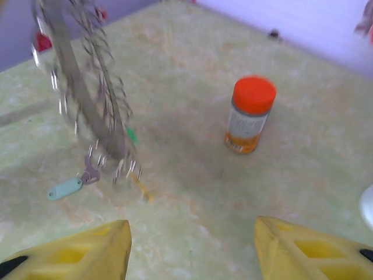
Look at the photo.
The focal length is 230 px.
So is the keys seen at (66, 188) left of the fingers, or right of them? left
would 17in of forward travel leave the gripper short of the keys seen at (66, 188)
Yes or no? no
